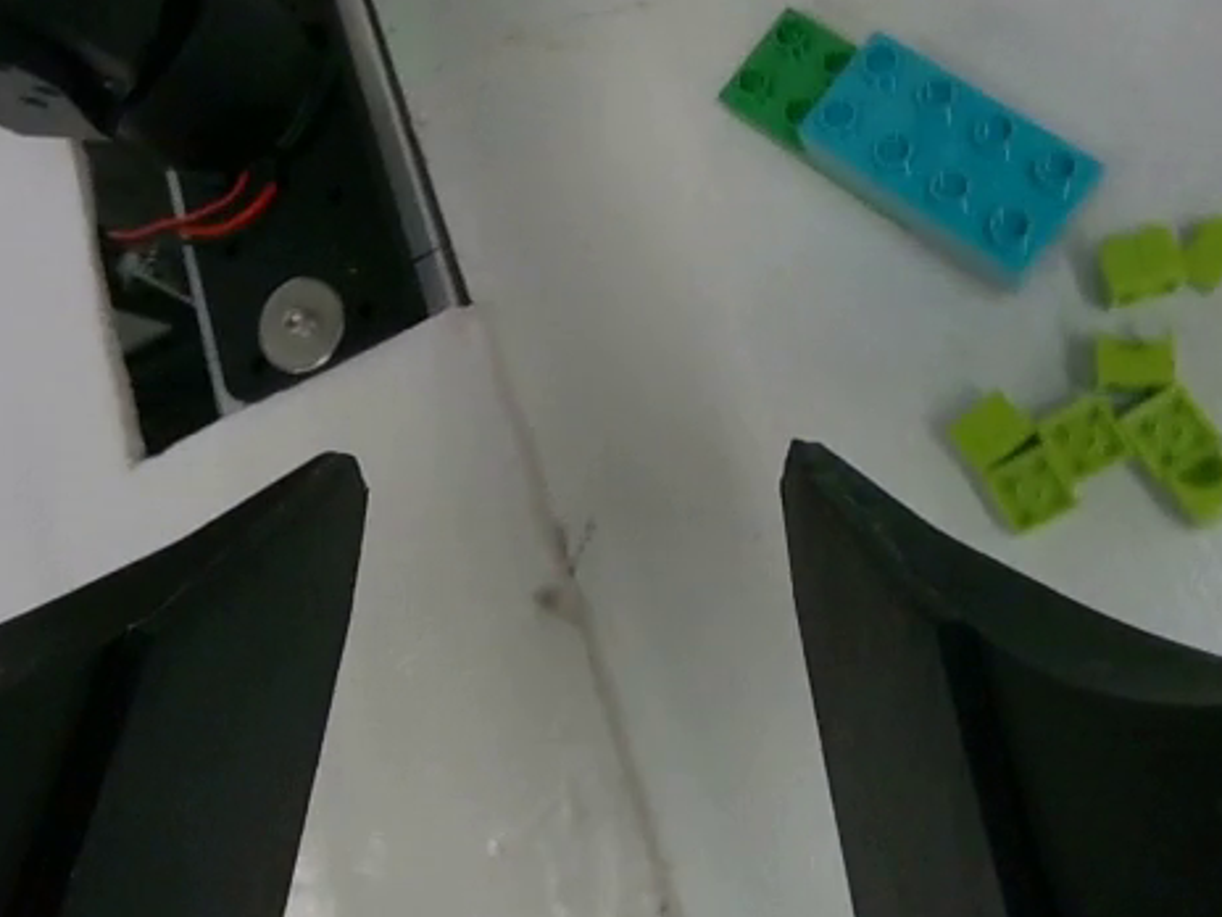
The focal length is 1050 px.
The cyan brick @ <952, 156> is approximately 3.3 centimetres in width.
Along its longest axis, the cyan brick @ <952, 156> measures 6.2 centimetres.
The distance from the camera to the cyan brick @ <952, 156> is 23.9 centimetres.
The distance from the camera to the dark green brick @ <783, 72> comes out to 27.5 centimetres.
In the real scene, the dark green brick @ <783, 72> and the cyan brick @ <952, 156> are separated by 5.7 centimetres, point to point.
